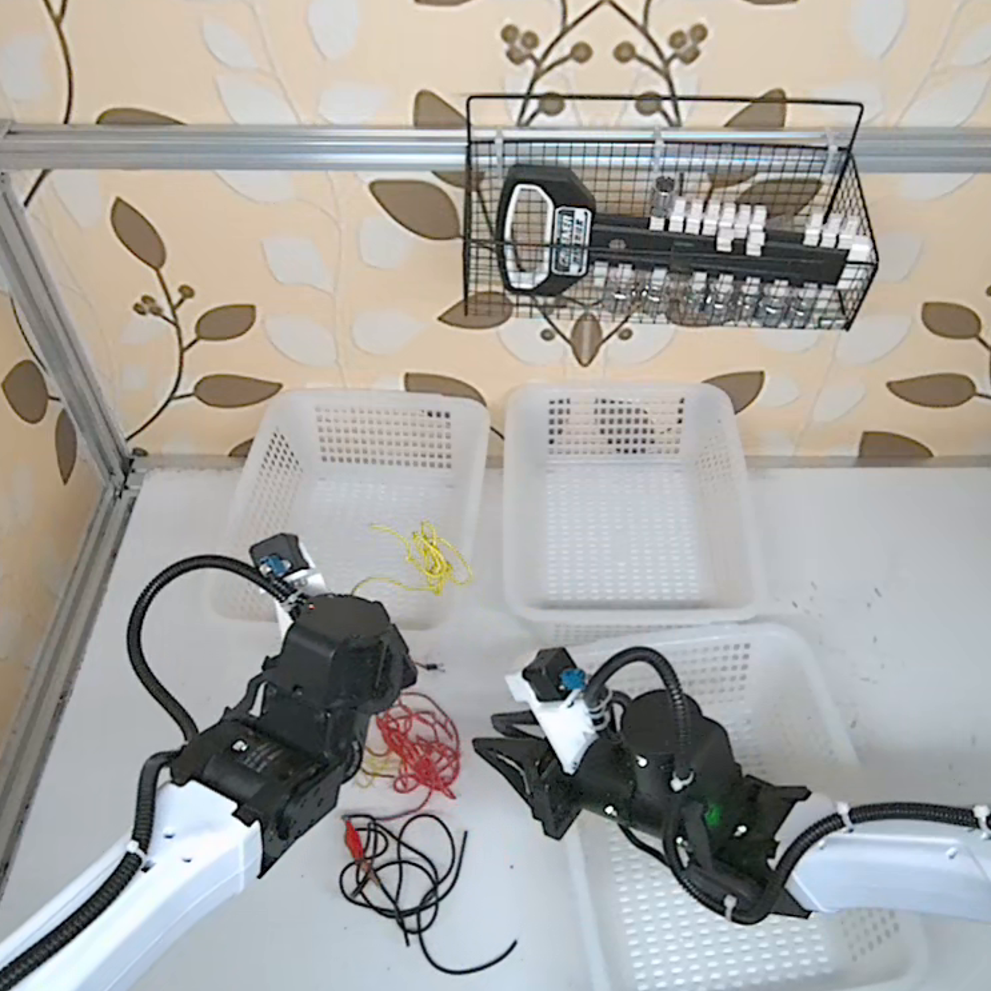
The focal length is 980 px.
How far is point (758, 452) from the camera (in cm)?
124.0
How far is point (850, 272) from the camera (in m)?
0.849
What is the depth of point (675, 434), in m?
1.198
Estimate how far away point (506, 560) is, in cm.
99.7
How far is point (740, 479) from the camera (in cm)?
106.7
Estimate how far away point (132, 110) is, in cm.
92.9
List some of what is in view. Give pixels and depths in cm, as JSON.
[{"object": "back middle white basket", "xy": [626, 507], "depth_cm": 118.4}, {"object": "black tool with handle", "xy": [552, 239], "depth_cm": 85.6}]
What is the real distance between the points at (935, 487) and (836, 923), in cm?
61.2
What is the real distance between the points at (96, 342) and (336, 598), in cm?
67.9
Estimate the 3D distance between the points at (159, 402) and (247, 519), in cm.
25.7
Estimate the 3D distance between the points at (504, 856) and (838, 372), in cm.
67.6
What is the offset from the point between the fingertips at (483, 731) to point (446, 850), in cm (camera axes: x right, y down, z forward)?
-3.6, 11.7, 6.2
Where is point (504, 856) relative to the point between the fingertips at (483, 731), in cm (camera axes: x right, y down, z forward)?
1.6, 12.8, 8.0
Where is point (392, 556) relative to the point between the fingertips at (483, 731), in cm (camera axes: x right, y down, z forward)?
-7.8, -14.6, 1.8
